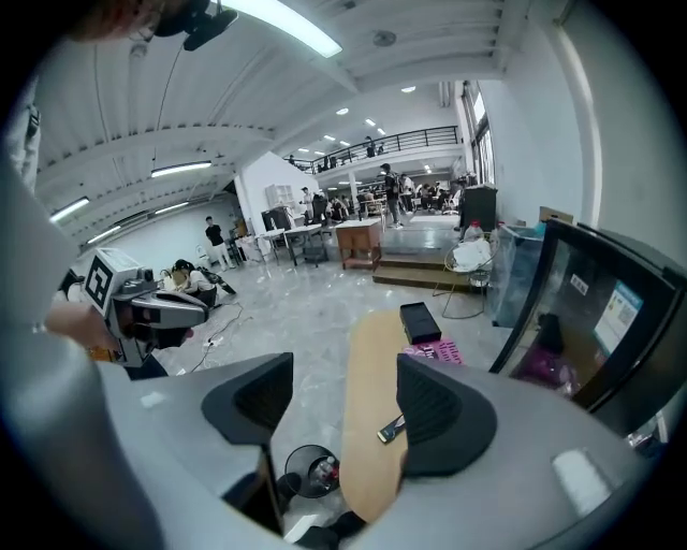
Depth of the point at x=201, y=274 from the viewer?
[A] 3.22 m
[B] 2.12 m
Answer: B
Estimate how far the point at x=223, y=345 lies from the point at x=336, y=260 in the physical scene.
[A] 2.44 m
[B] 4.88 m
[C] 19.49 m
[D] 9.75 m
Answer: A
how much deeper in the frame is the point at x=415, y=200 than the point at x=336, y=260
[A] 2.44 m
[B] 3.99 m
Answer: A
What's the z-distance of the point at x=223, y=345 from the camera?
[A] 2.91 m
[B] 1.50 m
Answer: B
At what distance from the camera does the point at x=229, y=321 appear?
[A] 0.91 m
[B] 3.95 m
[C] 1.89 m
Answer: C
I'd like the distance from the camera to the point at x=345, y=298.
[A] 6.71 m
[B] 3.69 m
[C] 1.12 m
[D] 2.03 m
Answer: D
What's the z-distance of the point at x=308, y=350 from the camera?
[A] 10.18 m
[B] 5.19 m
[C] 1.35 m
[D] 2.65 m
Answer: C
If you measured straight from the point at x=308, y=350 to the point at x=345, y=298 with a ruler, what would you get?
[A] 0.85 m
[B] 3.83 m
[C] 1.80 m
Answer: A
